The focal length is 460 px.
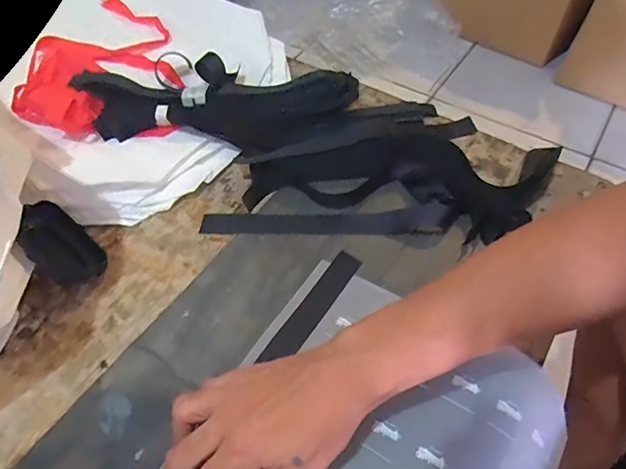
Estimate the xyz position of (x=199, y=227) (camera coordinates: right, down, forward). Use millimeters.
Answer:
(-120, -8, 483)

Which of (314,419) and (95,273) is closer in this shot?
(314,419)

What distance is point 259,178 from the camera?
0.52 m

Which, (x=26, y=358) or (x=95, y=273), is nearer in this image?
(x=26, y=358)

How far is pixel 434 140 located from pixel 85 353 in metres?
0.41

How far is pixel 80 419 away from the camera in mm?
367

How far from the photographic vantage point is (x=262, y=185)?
0.52 m

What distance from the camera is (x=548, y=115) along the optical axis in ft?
4.07

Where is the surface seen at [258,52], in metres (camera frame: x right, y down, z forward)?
(-0.070, -0.233, 0.584)

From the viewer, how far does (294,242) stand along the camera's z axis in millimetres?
462

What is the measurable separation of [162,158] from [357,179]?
220 millimetres

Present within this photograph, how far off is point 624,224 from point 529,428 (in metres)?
0.17

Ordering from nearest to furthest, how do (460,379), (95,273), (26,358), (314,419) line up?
(314,419)
(460,379)
(26,358)
(95,273)

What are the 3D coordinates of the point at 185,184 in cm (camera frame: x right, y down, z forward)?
(-14.1, -5.5, 50.4)

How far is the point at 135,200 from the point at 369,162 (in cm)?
25.6

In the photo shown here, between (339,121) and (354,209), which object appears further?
(339,121)

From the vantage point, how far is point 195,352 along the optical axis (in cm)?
39.8

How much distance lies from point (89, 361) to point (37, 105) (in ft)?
0.97

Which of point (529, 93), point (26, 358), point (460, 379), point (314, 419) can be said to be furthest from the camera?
point (529, 93)

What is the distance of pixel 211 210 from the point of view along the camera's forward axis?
495mm

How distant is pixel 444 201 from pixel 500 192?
0.06 metres

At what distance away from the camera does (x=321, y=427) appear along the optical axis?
0.29 metres

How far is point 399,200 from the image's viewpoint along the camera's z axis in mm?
485
